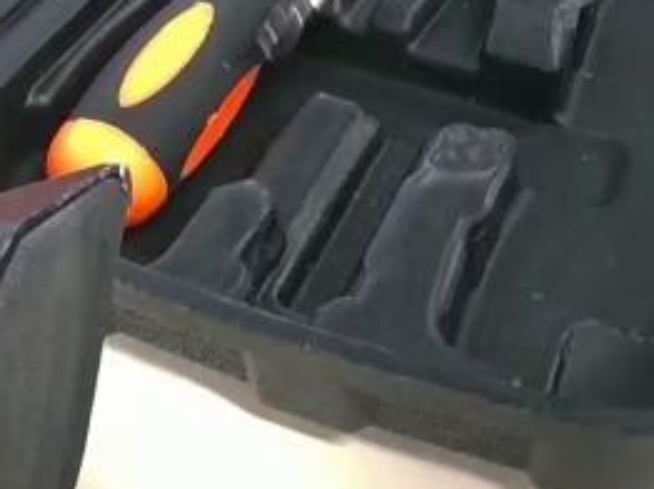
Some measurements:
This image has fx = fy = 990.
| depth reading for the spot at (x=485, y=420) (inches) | 5.4 |
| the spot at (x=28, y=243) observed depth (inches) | 3.1 |
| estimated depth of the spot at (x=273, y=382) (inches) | 5.9 |
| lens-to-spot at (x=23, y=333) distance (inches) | 3.0 |
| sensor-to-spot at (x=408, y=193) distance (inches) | 6.5 |
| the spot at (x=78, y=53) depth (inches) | 7.3 |
